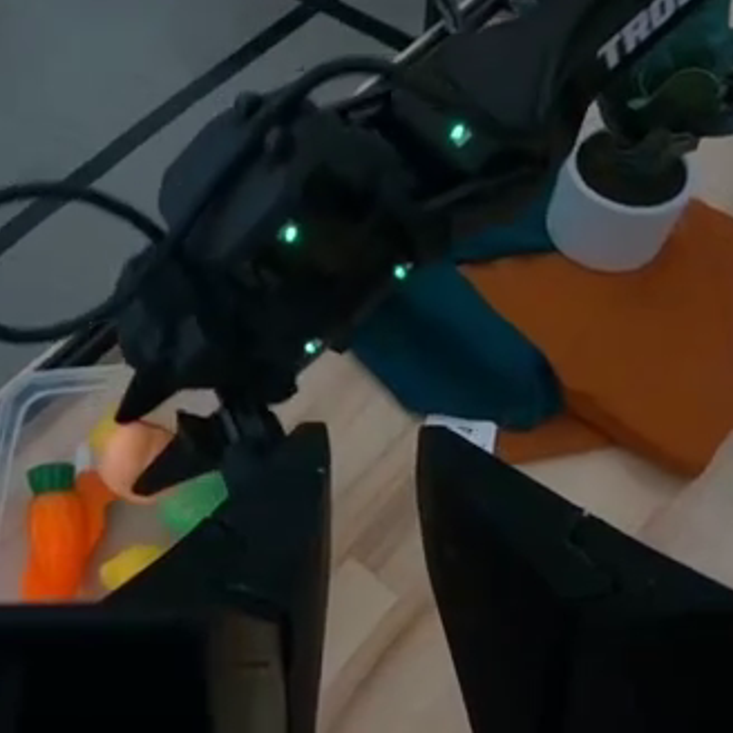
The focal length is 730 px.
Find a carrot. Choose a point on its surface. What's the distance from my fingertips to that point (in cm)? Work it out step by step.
Where the fingertips would meet: at (376, 464), depth: about 11.0 cm
Carrot: at (59, 528), depth: about 47.6 cm
Ahead = object depth - fingertip depth = 47.6 - 11.0 = 36.6 cm
Right of the fingertips: about -17.5 cm
Down from the fingertips: about 10.7 cm
Straight-line distance = sqrt(ahead^2 + right^2 + down^2) = sqrt(36.6^2 + (-17.5)^2 + 10.7^2) = 42.0 cm
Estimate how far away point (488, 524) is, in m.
0.074
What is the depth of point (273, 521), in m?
0.073
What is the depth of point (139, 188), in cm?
191.3
